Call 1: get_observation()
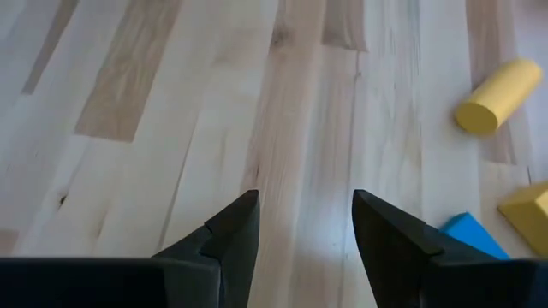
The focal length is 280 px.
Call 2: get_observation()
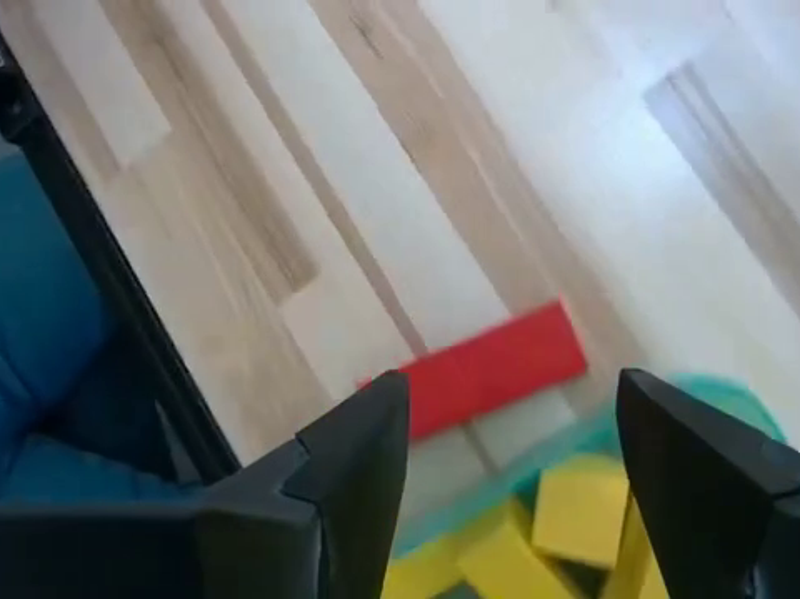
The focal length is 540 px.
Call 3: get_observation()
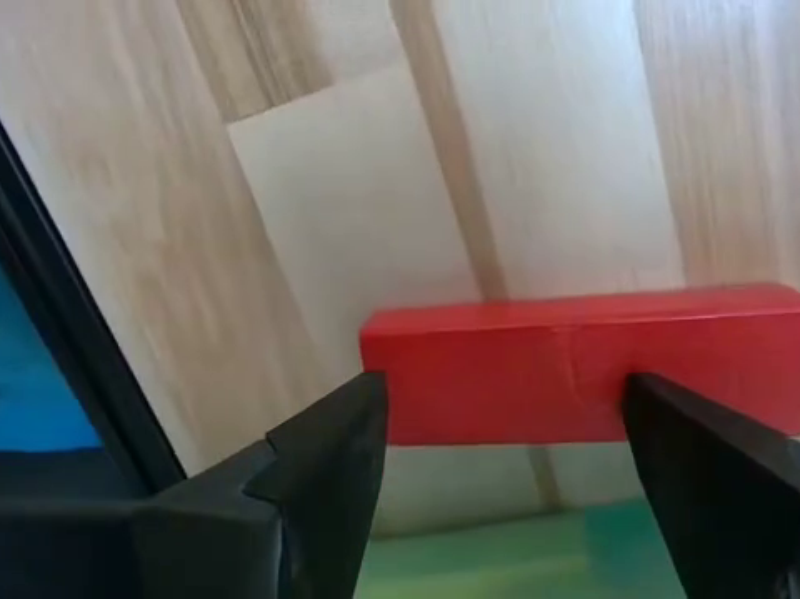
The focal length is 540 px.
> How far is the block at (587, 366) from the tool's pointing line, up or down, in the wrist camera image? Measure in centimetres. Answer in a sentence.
Viewed through the wrist-mounted camera, the block at (587, 366) is displaced vertically from the gripper's boresight by 0.6 centimetres up.
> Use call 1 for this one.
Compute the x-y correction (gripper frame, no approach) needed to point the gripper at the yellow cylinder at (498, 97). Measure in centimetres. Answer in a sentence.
In the plane at right angles to the fingers, the tool must move to align with the yellow cylinder at (498, 97) by 14.7 centimetres to the right and 2.6 centimetres up.
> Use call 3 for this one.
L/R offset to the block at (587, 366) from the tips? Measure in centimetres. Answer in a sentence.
The off-center distance of the block at (587, 366) from the gripper centerline is 1.4 centimetres to the right.
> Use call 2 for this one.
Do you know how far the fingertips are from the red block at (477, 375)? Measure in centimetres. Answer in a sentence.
The straight-line distance between the gripper tips and the red block at (477, 375) is 10.3 centimetres.
